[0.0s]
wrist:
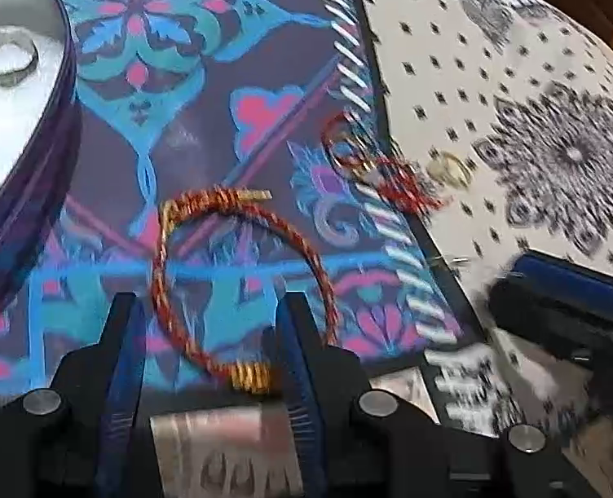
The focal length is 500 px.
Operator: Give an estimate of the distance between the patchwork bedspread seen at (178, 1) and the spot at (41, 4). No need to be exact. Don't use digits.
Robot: Six centimetres.
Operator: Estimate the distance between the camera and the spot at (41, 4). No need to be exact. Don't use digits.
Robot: Twelve centimetres.
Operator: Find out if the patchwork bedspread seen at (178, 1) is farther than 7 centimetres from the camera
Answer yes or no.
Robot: Yes.
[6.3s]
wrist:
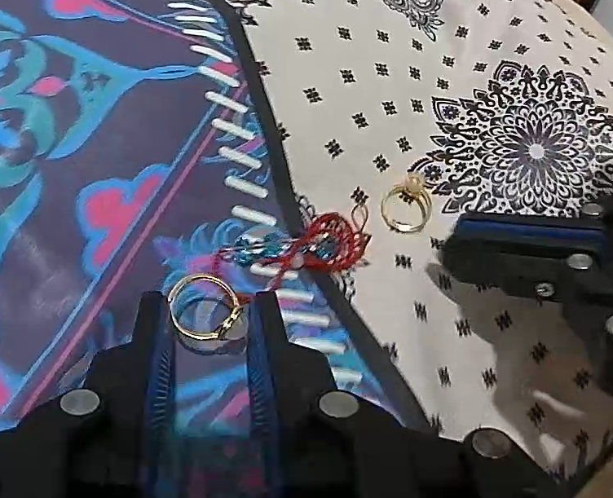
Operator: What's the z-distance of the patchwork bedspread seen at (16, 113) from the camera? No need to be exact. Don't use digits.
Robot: Thirteen centimetres.
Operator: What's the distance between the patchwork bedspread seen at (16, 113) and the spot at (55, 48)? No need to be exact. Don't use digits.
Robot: Three centimetres.
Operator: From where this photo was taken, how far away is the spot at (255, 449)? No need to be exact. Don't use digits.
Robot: Twelve centimetres.
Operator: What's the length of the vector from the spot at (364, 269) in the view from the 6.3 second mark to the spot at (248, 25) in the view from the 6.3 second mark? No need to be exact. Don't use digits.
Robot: Ten centimetres.
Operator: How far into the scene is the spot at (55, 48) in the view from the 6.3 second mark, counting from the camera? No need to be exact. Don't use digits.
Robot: Fourteen centimetres.
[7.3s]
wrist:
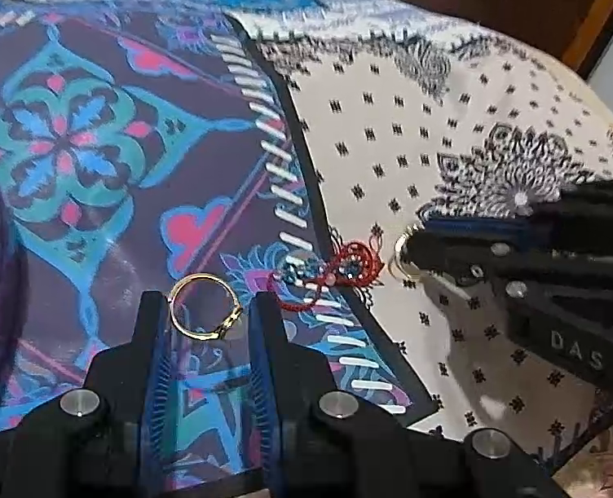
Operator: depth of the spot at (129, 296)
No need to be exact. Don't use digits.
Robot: Sixteen centimetres.
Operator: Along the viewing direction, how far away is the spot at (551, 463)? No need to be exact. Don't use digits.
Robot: Eighteen centimetres.
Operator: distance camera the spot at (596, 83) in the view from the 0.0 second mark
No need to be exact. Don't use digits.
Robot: Twenty-four centimetres.
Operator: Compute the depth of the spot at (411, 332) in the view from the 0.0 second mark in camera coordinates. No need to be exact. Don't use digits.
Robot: Sixteen centimetres.
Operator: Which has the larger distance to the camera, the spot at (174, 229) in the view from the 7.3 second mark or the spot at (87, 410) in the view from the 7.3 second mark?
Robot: The spot at (174, 229) in the view from the 7.3 second mark.
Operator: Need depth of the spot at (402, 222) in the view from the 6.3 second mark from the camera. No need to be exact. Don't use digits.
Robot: Eighteen centimetres.
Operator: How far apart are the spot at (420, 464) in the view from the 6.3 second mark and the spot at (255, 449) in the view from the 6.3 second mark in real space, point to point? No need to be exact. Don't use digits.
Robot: Six centimetres.
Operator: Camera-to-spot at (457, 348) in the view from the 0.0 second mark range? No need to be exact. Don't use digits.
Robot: Sixteen centimetres.
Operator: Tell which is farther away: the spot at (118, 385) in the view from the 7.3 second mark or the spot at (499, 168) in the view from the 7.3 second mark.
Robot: The spot at (499, 168) in the view from the 7.3 second mark.
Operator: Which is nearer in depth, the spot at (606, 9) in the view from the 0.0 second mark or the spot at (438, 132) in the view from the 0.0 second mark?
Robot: The spot at (438, 132) in the view from the 0.0 second mark.
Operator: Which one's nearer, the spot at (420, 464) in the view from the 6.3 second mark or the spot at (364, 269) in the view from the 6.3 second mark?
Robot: The spot at (420, 464) in the view from the 6.3 second mark.
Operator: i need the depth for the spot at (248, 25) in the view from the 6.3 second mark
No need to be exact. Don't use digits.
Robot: Eighteen centimetres.
